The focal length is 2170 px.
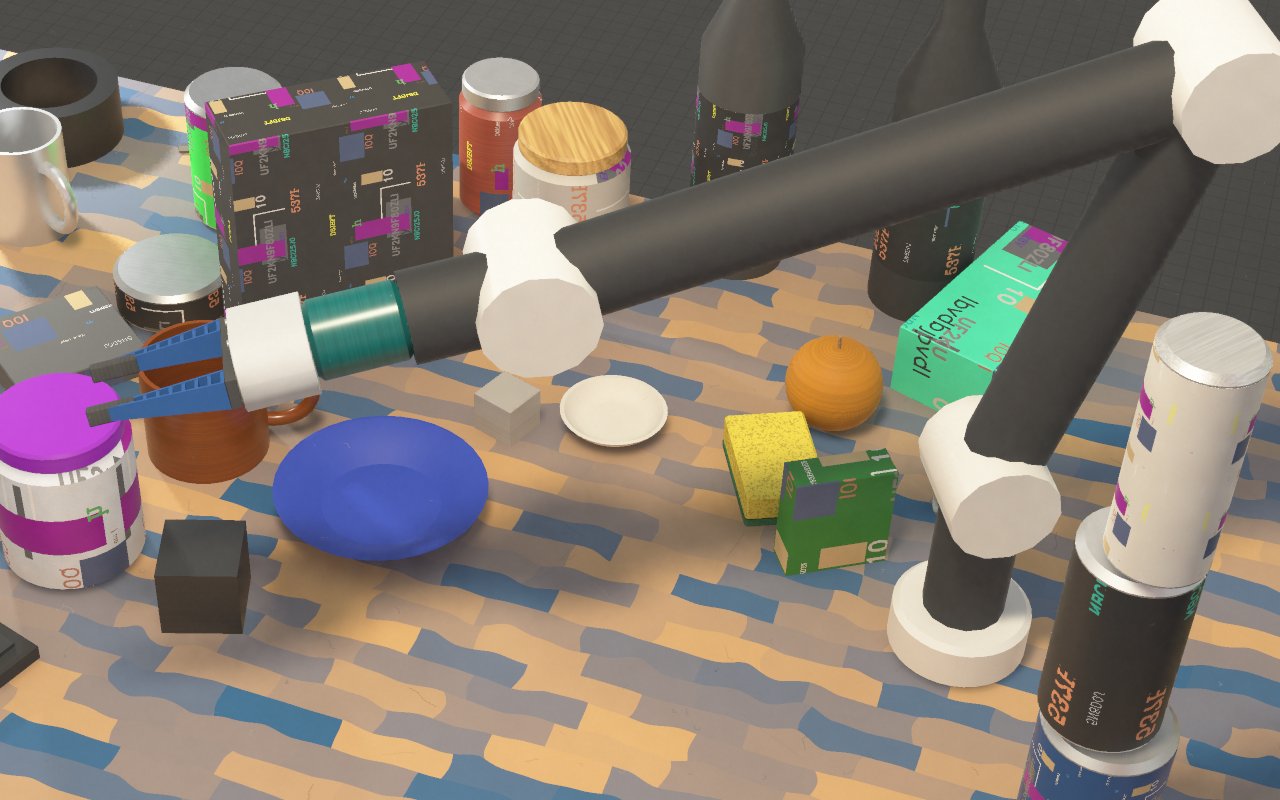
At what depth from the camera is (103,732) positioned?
1.292 metres

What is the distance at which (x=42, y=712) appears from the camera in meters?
1.302

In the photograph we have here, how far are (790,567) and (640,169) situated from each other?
1982 millimetres

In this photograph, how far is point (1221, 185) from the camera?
11.113ft

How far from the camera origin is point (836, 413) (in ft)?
4.924

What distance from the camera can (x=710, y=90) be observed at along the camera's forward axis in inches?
62.03

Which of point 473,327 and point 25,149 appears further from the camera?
point 25,149

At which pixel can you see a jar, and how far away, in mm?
[66, 484], 1318 mm

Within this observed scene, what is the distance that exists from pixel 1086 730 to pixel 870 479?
1.000ft

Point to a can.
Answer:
(169, 281)

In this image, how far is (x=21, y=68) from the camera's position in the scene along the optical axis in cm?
176.6

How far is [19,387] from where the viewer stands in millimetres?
1354

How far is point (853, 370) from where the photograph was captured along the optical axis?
4.911ft

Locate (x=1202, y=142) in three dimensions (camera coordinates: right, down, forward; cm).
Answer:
(28.8, -13.2, 111.3)

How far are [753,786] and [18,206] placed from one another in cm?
73.8

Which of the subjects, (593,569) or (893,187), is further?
(593,569)

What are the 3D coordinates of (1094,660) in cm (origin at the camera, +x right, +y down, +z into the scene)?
(22.7, 13.0, 108.5)

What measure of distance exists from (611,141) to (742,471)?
0.926ft
